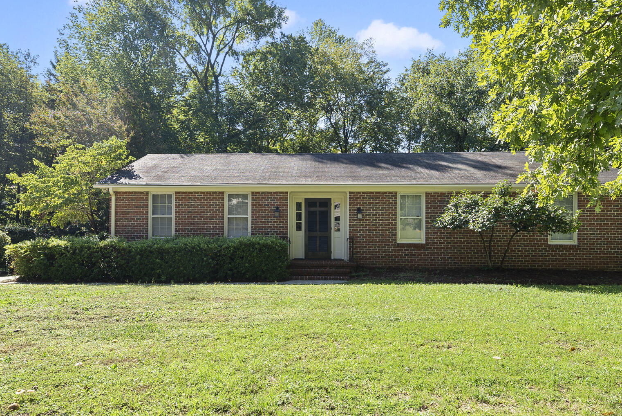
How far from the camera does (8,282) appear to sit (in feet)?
34.0

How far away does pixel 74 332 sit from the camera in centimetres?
509

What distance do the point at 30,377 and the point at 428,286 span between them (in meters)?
7.77

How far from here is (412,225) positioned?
1283 cm

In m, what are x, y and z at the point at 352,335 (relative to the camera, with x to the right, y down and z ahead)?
(0.51, 1.60, 5.00)

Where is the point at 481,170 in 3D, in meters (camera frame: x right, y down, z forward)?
(5.62, -1.21, 13.80)

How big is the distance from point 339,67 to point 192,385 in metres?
27.8

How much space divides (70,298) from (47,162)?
22522 mm

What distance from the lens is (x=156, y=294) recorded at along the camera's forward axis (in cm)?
808

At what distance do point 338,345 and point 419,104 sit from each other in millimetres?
24319

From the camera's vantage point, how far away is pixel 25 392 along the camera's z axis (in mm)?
3216

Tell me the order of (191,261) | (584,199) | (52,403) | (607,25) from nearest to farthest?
1. (52,403)
2. (607,25)
3. (191,261)
4. (584,199)

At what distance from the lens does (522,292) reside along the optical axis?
8.56 m

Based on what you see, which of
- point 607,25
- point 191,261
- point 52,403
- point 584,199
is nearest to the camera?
point 52,403

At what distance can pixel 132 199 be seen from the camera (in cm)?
1287

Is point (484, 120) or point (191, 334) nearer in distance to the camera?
point (191, 334)

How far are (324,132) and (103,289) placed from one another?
898 inches

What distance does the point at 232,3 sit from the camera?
93.8 feet

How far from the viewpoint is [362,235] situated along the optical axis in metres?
12.7

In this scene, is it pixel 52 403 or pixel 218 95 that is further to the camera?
pixel 218 95

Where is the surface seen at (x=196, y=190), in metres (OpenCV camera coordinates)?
(-3.66, -0.53, 12.81)

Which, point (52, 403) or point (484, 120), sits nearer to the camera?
point (52, 403)

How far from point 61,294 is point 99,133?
16544 millimetres
